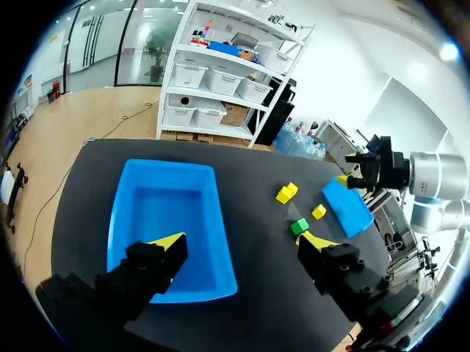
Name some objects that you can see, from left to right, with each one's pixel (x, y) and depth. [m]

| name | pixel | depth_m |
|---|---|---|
| blue plastic tray | [153, 200] | 0.269 |
| white plastic bin | [176, 114] | 1.334 |
| white plastic bin | [189, 73] | 1.077 |
| white storage shelf | [203, 91] | 1.231 |
| white plastic bin | [209, 113] | 1.440 |
| white plastic bin | [222, 80] | 1.205 |
| white storage shelf | [242, 132] | 1.818 |
| white plastic bin | [249, 89] | 1.357 |
| white storage shelf | [257, 67] | 1.161 |
| white plastic bin | [272, 58] | 1.119 |
| yellow cube | [284, 194] | 0.399 |
| plastic water bottle | [288, 127] | 1.966 |
| green cube | [299, 226] | 0.344 |
| yellow cube | [319, 210] | 0.412 |
| plastic water bottle | [321, 152] | 1.813 |
| blue plastic tray | [351, 210] | 0.420 |

